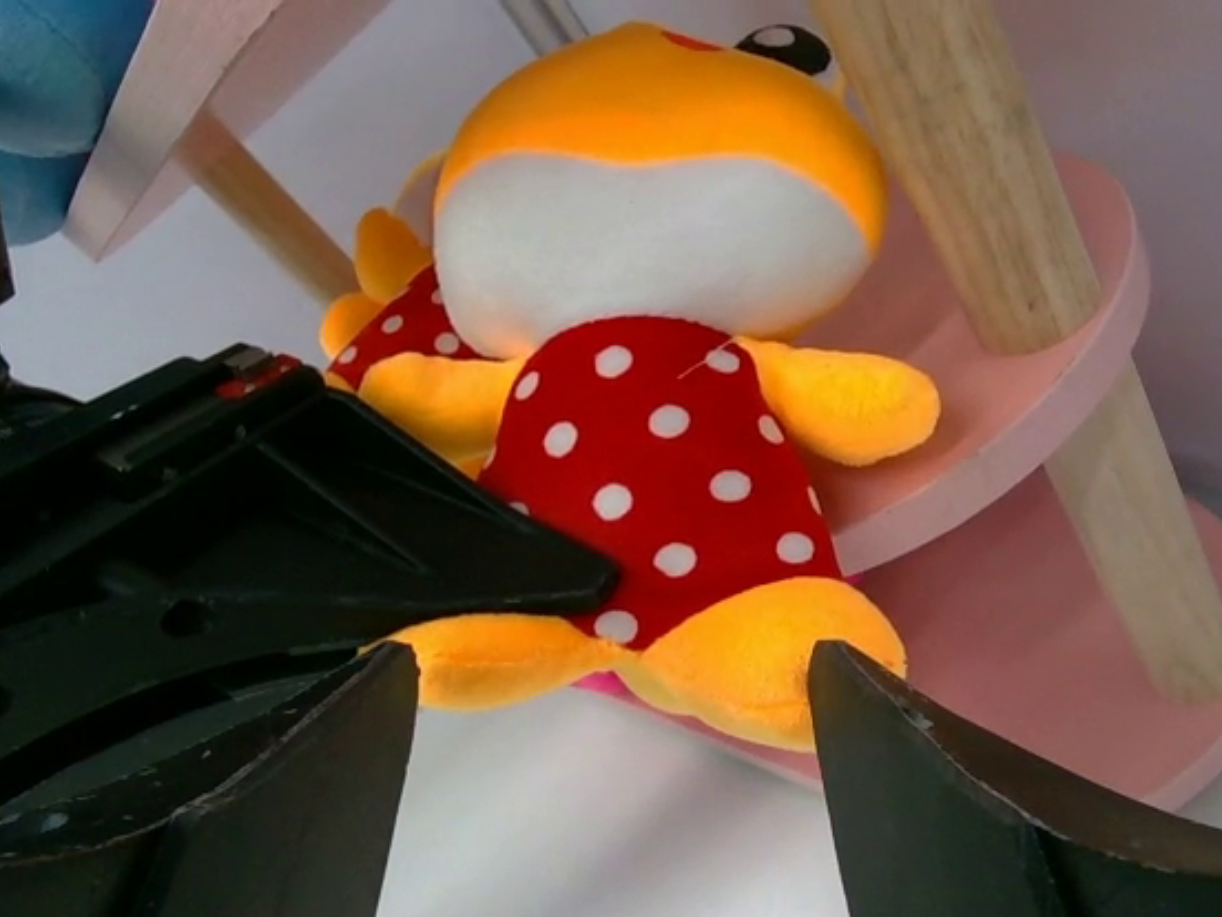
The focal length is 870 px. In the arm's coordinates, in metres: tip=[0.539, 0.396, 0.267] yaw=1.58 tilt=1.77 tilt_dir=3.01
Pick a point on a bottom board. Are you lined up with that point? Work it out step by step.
Bottom board: at (1017, 643)
Where the gripper would land, going straight down: below the image
Gap right in the image: about 0.059 m
Gap up in the image: about 0.147 m
Image right, in the arm's axes = (cos(yaw), sin(yaw)) = (cos(1.58), sin(1.58)) = (-0.009, 1.000)
Image up, in the arm's axes = (-sin(yaw), cos(yaw)) = (-1.000, -0.009)
Move = gap right * image right + gap up * image up = 0.059 * (-0.009, 1.000) + 0.147 * (-1.000, -0.009) = (-0.148, 0.058) m
Goal = tip + move = (0.539, 0.396) + (-0.148, 0.058) = (0.391, 0.454) m
Distance to move = sqrt((-0.148)^2 + 0.058^2) = 0.159 m
Lined up (within 0.02 m)? 0.159 >= 0.02, so no
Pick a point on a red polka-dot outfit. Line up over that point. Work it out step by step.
Red polka-dot outfit: at (643, 444)
Where the gripper would land, going straight down: below the image
Gap right in the image: about 0.011 m
Gap up in the image: about 0.051 m
Image right, in the arm's axes = (cos(yaw), sin(yaw)) = (cos(1.58), sin(1.58)) = (-0.009, 1.000)
Image up, in the arm's axes = (-sin(yaw), cos(yaw)) = (-1.000, -0.009)
Move = gap right * image right + gap up * image up = 0.011 * (-0.009, 1.000) + 0.051 * (-1.000, -0.009) = (-0.051, 0.011) m
Goal = tip + move = (0.539, 0.396) + (-0.051, 0.011) = (0.488, 0.407) m
Distance to move = sqrt((-0.051)^2 + 0.011^2) = 0.052 m
Lined up before the move (within 0.02 m)? 0.052 >= 0.02, so no
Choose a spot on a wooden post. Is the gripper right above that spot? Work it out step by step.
Wooden post: at (928, 65)
Where the gripper would land, going straight down: below the image
Gap right in the image: about 0.095 m
Gap up in the image: about 0.078 m
Image right, in the arm's axes = (cos(yaw), sin(yaw)) = (cos(1.58), sin(1.58)) = (-0.009, 1.000)
Image up, in the arm's axes = (-sin(yaw), cos(yaw)) = (-1.000, -0.009)
Move = gap right * image right + gap up * image up = 0.095 * (-0.009, 1.000) + 0.078 * (-1.000, -0.009) = (-0.079, 0.094) m
Goal = tip + move = (0.539, 0.396) + (-0.079, 0.094) = (0.460, 0.490) m
Distance to move = sqrt((-0.079)^2 + 0.094^2) = 0.123 m
Lined up (within 0.02 m)? 0.123 >= 0.02, so no
